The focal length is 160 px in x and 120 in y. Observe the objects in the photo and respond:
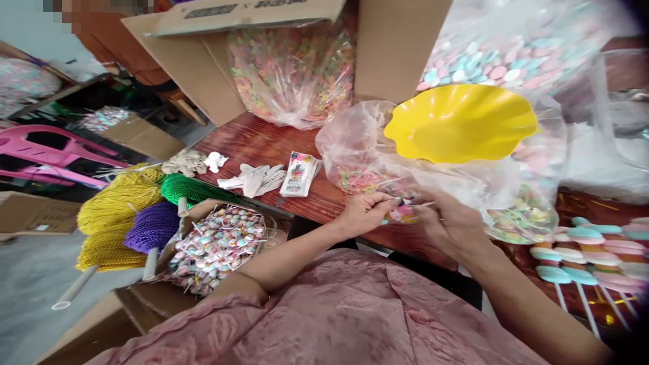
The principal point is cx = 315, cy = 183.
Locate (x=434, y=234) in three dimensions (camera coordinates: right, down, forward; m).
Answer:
(0.160, 0.090, 0.213)

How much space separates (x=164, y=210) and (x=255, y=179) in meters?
0.759

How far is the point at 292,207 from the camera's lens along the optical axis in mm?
390

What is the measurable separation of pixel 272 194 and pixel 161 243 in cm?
64.3

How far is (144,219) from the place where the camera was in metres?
0.723

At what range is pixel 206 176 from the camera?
1.606ft

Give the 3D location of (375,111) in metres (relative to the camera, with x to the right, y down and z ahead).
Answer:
(0.133, -0.213, 0.351)

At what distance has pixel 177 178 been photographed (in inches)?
31.83

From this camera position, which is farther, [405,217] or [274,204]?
[274,204]

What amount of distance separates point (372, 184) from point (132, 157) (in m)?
2.516

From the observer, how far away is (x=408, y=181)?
37.0 cm

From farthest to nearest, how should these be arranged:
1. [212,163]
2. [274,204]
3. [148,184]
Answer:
[148,184] > [212,163] > [274,204]

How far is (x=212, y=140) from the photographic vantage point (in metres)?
0.571

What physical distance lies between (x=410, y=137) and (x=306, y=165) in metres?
0.306

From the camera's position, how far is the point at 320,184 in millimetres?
417

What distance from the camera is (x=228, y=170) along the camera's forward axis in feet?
1.598

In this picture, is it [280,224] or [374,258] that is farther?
[280,224]

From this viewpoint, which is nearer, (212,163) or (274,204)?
(274,204)

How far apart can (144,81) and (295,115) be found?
5.259 feet

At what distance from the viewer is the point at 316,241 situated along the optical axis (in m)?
0.252

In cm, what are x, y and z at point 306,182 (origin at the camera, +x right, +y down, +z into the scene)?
(-2.1, -0.5, 38.7)

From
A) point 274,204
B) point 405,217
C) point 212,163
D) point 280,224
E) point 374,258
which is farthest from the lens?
point 280,224

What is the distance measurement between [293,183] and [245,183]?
129 mm
